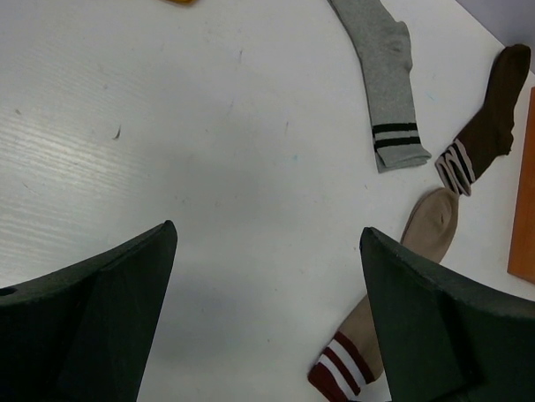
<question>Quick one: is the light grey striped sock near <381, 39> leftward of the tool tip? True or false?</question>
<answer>false</answer>
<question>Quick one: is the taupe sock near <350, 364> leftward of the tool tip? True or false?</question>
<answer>false</answer>
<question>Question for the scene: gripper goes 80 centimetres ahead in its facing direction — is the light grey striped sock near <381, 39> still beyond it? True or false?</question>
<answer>false</answer>
